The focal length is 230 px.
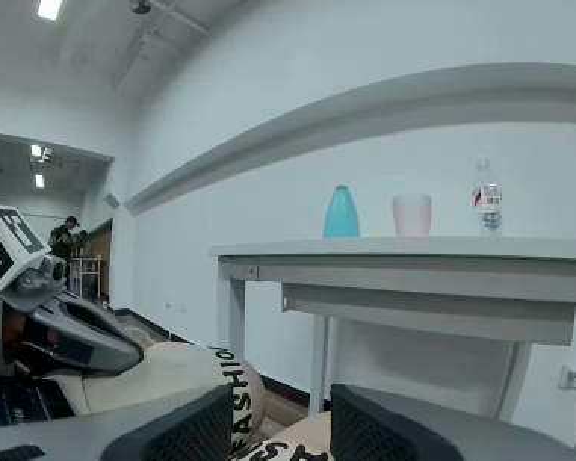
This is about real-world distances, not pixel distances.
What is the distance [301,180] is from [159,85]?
287.5 cm

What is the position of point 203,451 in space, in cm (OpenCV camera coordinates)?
(-3.2, 8.0, 5.7)

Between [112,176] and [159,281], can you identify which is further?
[112,176]

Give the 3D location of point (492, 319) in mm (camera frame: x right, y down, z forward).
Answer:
(300, 115, 252)

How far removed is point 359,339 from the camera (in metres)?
0.872

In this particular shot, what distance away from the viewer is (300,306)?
0.451 m

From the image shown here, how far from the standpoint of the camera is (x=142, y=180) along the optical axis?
239.0 cm

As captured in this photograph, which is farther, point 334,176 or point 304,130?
point 304,130

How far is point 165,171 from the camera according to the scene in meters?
1.990

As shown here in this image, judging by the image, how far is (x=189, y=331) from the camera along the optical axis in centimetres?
166.1

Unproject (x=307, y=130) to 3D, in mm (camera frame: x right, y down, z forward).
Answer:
(108, -553, 1253)

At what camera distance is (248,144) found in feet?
4.810

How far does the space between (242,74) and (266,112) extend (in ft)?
1.726

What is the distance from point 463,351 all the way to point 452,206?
533mm

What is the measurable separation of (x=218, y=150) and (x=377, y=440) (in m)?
1.703

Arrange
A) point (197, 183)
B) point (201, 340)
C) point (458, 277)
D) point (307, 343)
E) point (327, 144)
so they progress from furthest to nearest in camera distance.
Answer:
point (197, 183) > point (201, 340) > point (327, 144) > point (307, 343) > point (458, 277)

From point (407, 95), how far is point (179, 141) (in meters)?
1.786

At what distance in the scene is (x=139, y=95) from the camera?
3.060 meters

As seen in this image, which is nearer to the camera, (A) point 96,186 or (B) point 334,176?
(B) point 334,176

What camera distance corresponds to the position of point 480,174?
443mm

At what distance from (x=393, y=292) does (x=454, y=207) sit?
64.9cm

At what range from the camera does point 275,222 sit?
1283 mm

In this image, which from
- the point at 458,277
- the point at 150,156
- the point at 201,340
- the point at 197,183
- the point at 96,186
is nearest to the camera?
the point at 458,277
